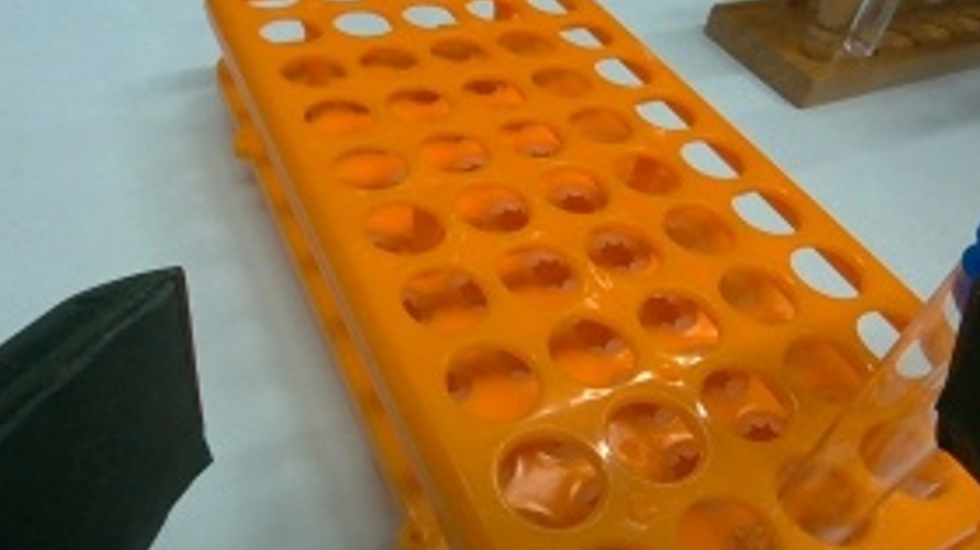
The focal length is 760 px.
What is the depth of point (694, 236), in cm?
19.2
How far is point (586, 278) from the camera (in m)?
0.169
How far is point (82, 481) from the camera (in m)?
0.066
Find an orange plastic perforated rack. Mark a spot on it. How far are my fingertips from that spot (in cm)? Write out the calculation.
Where the fingertips would meet: at (561, 321), depth ~ 11.4 cm
Orange plastic perforated rack: at (607, 313), depth ~ 16.3 cm
Forward = object depth - fingertip depth = 16.3 - 11.4 = 4.9 cm
Right of the fingertips ~ 1.4 cm
Down from the fingertips ~ 0.2 cm
Total distance = sqrt(forward**2 + right**2 + down**2) = sqrt(4.9**2 + 1.4**2 + 0.2**2) = 5.1 cm
